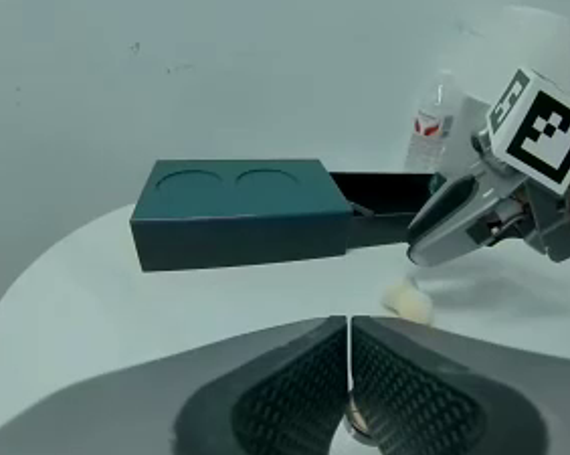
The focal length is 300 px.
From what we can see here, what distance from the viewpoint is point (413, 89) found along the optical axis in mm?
500

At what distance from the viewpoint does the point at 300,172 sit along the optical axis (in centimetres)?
42.6

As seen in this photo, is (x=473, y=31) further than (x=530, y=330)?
Yes

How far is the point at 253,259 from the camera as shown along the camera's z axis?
1.206 ft

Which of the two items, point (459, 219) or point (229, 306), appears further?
point (229, 306)

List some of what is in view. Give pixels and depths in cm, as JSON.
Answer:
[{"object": "makeup sponge", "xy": [407, 300], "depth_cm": 29.5}]

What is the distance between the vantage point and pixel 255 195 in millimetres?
372

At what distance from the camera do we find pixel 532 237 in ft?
0.713

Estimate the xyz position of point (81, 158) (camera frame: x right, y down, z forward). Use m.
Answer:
(-0.391, -0.116, 0.537)

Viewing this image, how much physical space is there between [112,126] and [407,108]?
1.808 ft

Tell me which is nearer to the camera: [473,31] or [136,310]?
[136,310]

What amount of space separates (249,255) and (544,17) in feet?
1.799

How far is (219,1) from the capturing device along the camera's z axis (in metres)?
0.404

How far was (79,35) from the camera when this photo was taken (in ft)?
1.361

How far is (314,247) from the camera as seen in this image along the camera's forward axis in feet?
1.228

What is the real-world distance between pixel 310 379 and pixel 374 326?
0.096ft

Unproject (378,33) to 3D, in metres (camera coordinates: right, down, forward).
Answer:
(0.154, -0.334, 0.439)

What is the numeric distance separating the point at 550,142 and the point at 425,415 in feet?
0.668
